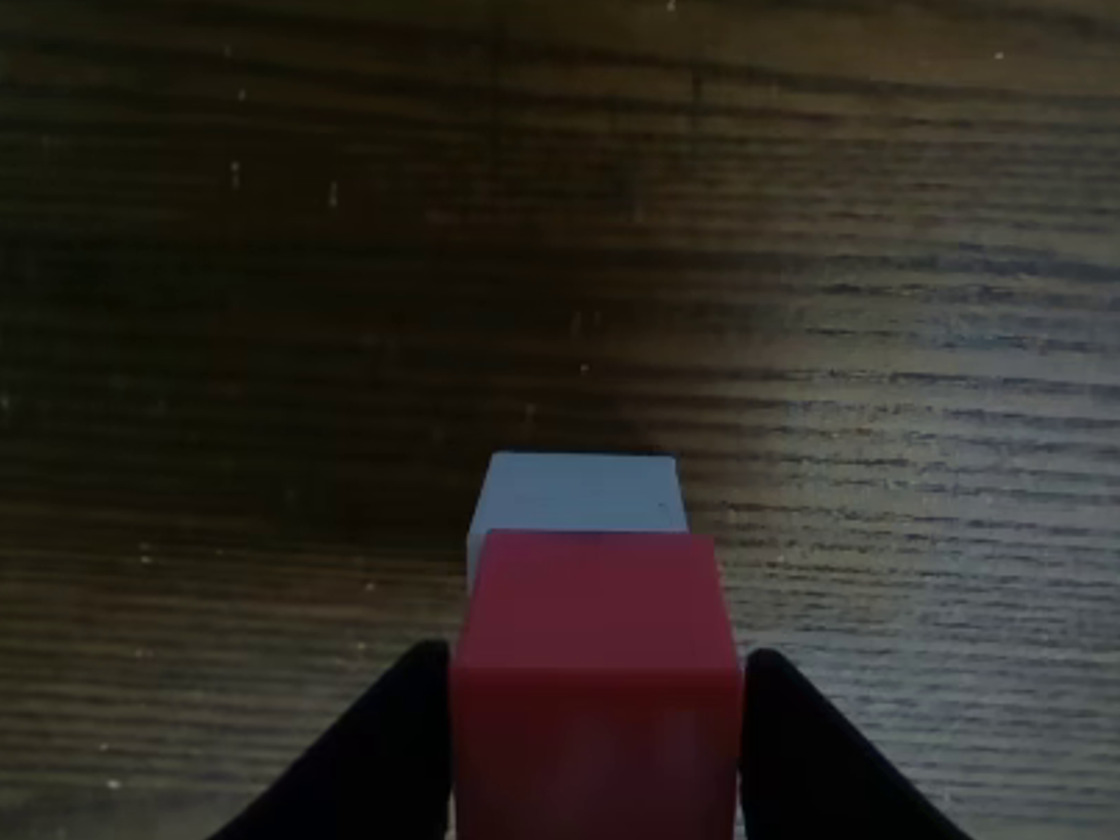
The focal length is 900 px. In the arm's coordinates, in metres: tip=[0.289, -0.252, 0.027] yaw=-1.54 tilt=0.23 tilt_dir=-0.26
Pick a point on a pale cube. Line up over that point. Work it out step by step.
Pale cube: at (582, 493)
Spot straight below the gripper: (585, 703)
Gap right in the picture: about -0.001 m
Gap up in the picture: about 0.015 m
Picture right, in the arm's axes = (cos(yaw), sin(yaw)) = (cos(-1.54), sin(-1.54)) = (0.031, -1.000)
Picture up, in the arm's axes = (-sin(yaw), cos(yaw)) = (1.000, 0.031)
Move = gap right * picture right + gap up * picture up = -0.001 * (0.031, -1.000) + 0.015 * (1.000, 0.031) = (0.015, 0.001) m
Target = tip + move = (0.289, -0.252) + (0.015, 0.001) = (0.304, -0.251) m
Distance to move = sqrt(0.015^2 + 0.001^2) = 0.015 m
Already lined up (within 0.02 m)? 0.015 < 0.02, so yes
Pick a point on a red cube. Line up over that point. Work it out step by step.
Red cube: at (598, 735)
Spot straight below the gripper: (585, 703)
Gap right in the picture: about 0.001 m
Gap up in the picture: about 0.009 m, after correcting for the viewing angle (in raw pixels, the point is below the landing spot)
Picture right, in the arm's axes = (cos(yaw), sin(yaw)) = (cos(-1.54), sin(-1.54)) = (0.031, -1.000)
Picture up, in the arm's axes = (-sin(yaw), cos(yaw)) = (1.000, 0.031)
Move = gap right * picture right + gap up * picture up = 0.001 * (0.031, -1.000) + 0.009 * (1.000, 0.031) = (0.009, -0.001) m
Target = tip + move = (0.289, -0.252) + (0.009, -0.001) = (0.298, -0.253) m
Distance to move = sqrt(0.009^2 + (-0.001)^2) = 0.009 m
Already lined up (within 0.02 m)? 0.009 < 0.02, so yes
